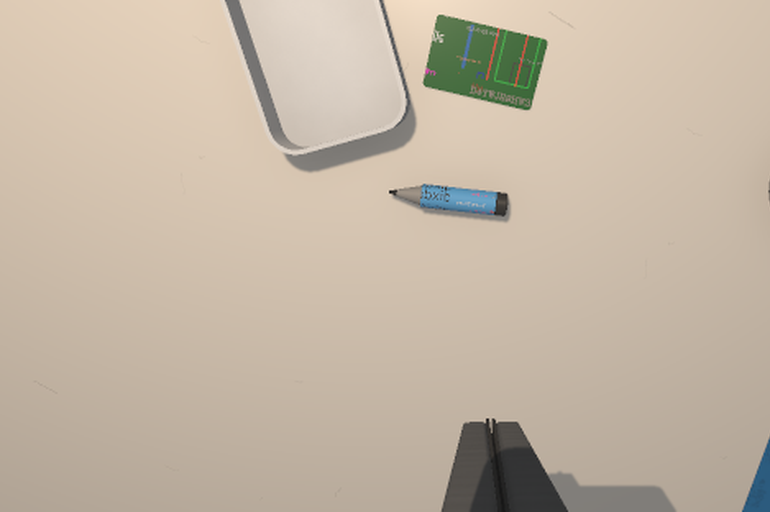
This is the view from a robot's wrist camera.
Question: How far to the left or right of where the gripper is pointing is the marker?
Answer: left: 0.5 centimeters

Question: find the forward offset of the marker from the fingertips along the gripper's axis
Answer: 26.7 centimeters

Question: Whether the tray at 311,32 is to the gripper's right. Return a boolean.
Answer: false

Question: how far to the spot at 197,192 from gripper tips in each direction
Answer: left: 21.6 centimeters; up: 2.1 centimeters; forward: 29.0 centimeters

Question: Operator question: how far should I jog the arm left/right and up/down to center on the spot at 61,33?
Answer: left: 31.0 centimeters; up: 14.6 centimeters

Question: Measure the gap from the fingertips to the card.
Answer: 30.8 centimeters

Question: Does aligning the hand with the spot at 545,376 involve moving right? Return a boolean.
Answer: true

